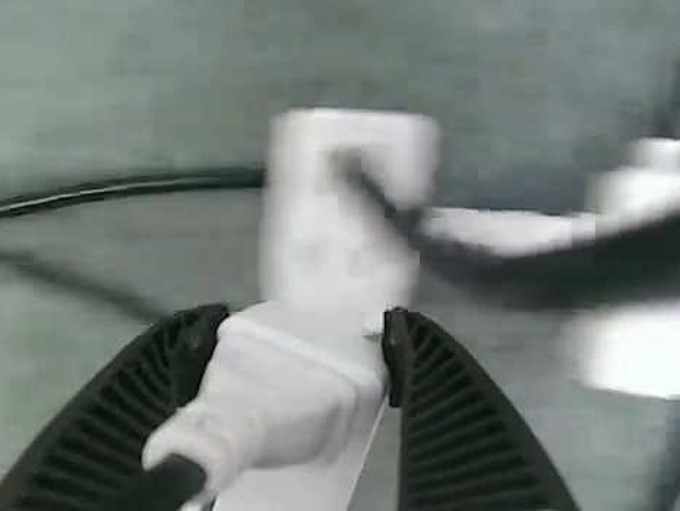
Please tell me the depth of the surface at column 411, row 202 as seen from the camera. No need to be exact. about 164 mm
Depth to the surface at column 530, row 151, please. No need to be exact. about 170 mm
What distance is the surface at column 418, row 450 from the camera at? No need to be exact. about 94 mm
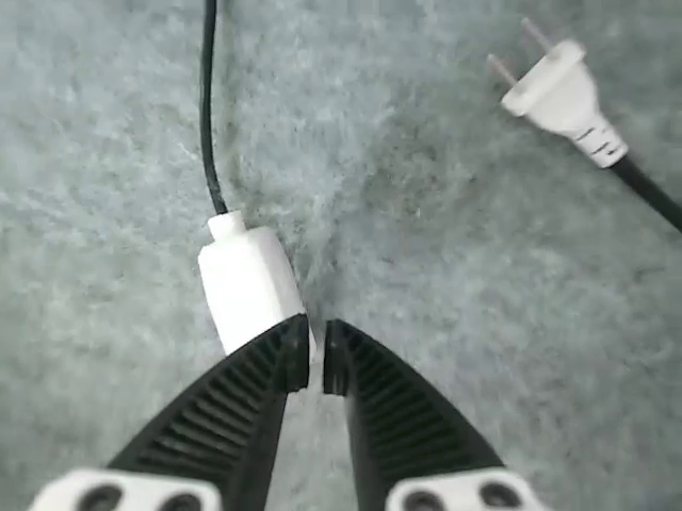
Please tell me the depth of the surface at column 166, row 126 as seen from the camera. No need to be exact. about 159 mm
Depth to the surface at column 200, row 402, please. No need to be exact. about 93 mm
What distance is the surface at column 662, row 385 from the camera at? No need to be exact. about 172 mm
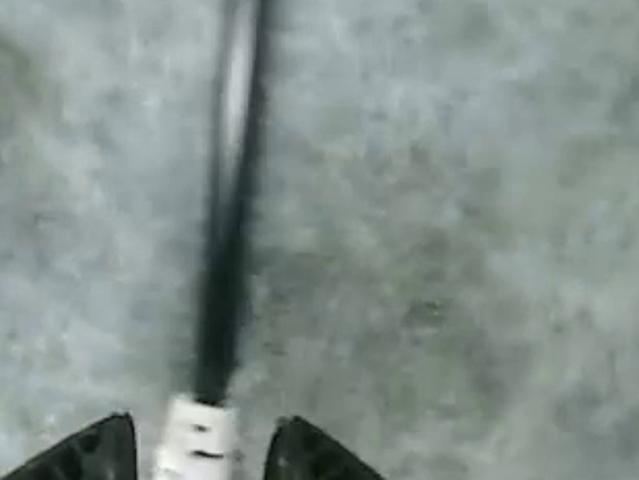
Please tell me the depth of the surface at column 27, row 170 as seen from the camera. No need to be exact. about 116 mm
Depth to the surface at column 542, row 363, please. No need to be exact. about 129 mm
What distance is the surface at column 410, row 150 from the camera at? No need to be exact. about 119 mm
